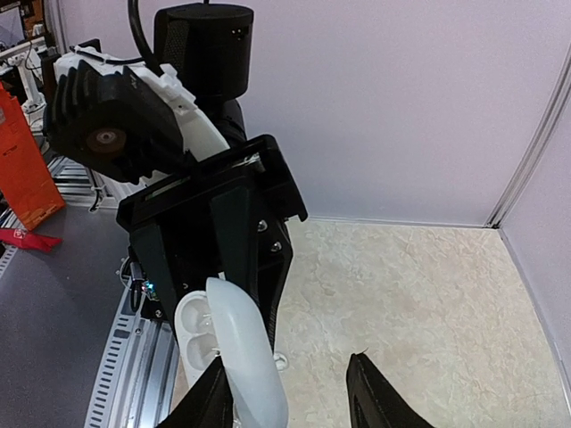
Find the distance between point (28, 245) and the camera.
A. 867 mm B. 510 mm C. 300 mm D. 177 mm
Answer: B
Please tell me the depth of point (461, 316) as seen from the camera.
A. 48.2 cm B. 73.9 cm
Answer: A
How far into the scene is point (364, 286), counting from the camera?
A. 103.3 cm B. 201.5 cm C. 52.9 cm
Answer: C
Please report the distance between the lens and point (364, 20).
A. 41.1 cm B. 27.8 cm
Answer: A
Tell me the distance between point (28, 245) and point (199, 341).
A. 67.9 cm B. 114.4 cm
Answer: A
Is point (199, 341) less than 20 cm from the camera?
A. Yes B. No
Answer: A
